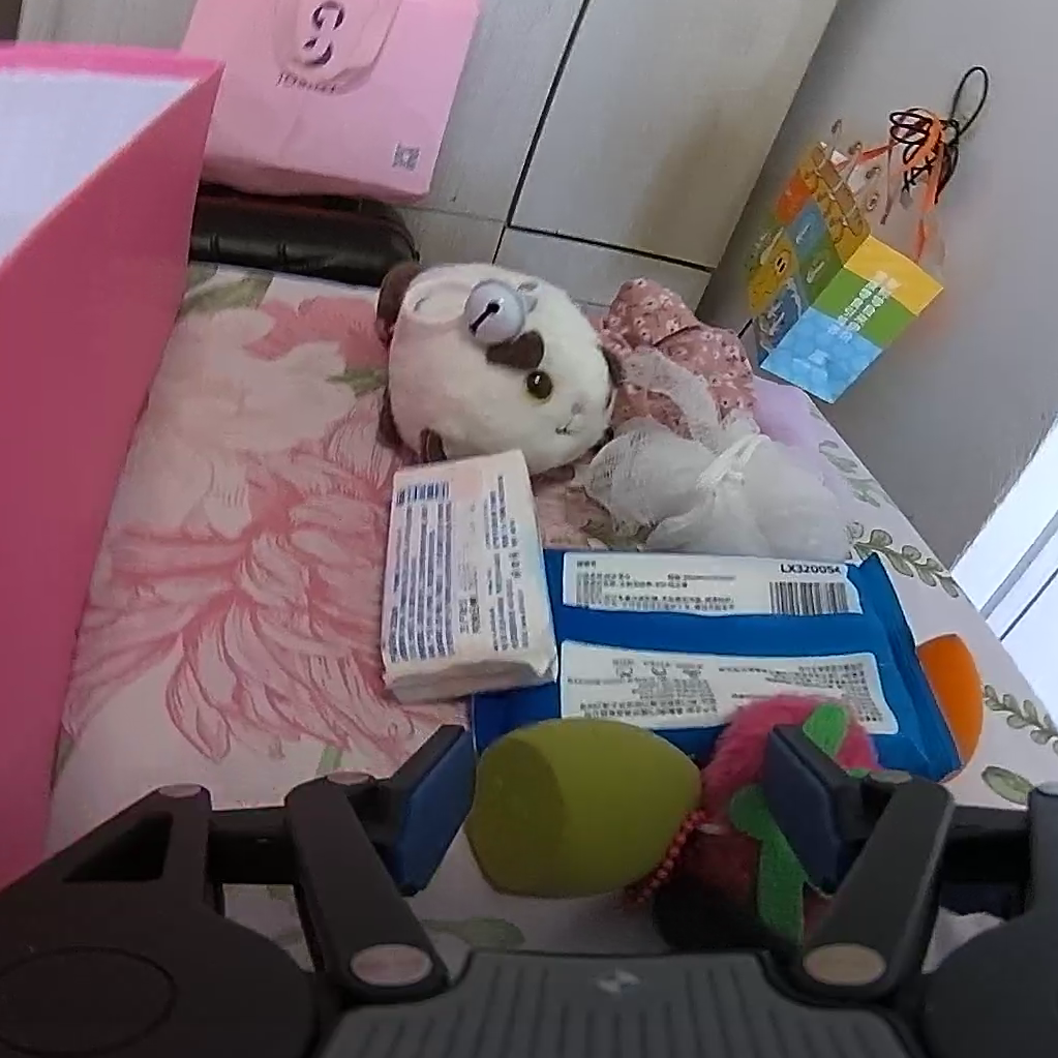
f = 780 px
Prompt: In the picture, would the green sponge be moved right or left to get to the strawberry at <750, 845>?
Response: Right.

Prompt: Is the white tissue pack at <465, 576> too wide for gripper fingers that max out at 2 cm? (Y/N)
Response: Y.

Prompt: Which is it for the green sponge to reach the white plush animal: farther from the camera, or closer to it?
Response: Farther.

